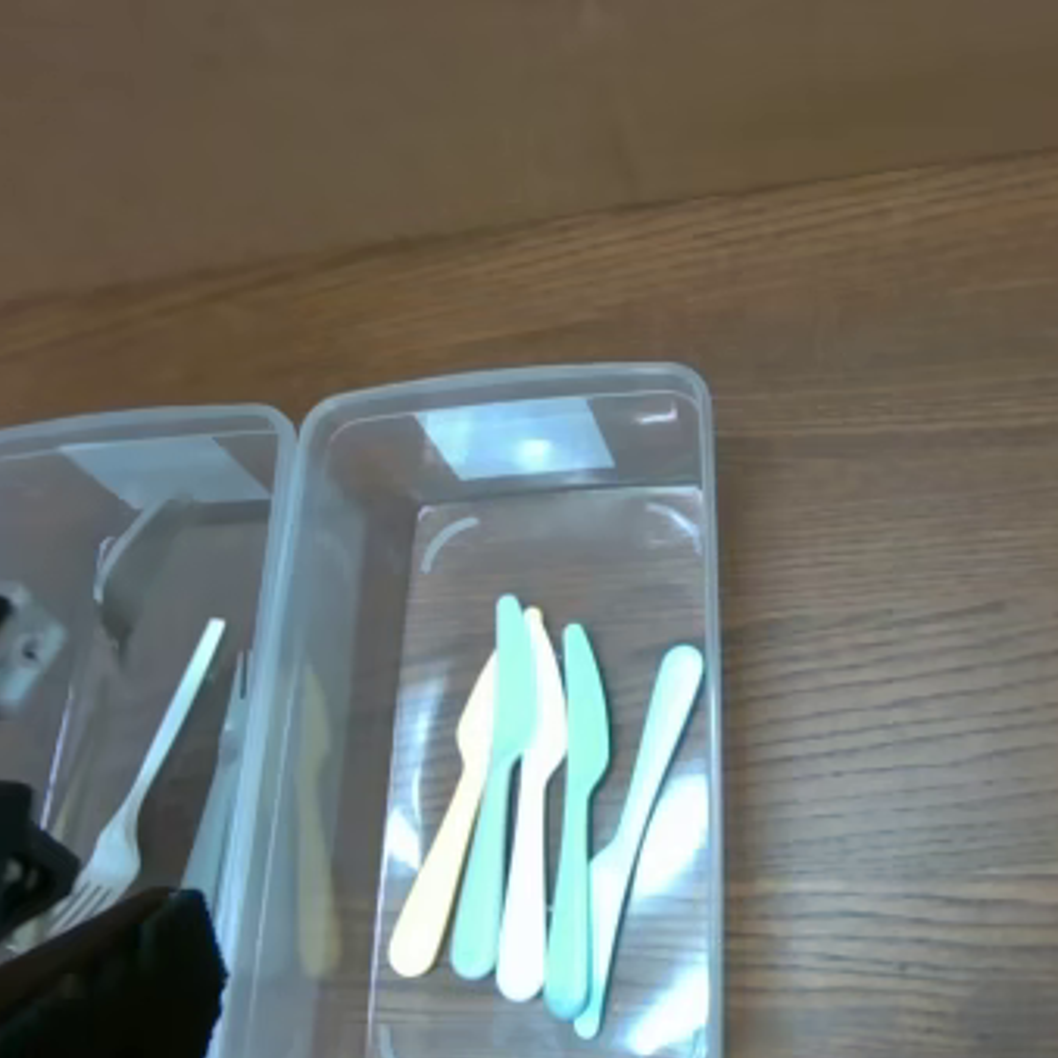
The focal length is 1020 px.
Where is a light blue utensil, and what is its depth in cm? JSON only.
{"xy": [681, 669], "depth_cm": 47.6}
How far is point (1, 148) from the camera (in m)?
0.532
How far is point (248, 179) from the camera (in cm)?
56.0
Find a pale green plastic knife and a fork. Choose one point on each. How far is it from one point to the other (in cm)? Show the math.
Pale green plastic knife: at (585, 681), depth: about 47.8 cm
Fork: at (107, 875), depth: about 49.3 cm
Gap across the image: about 25.6 cm
Depth gap = 49.3 - 47.8 = 1.5 cm
Total distance = sqrt(gap across the image^2 + depth gap^2) = sqrt(25.6^2 + 1.5^2) = 25.6 cm
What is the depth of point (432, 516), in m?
0.534
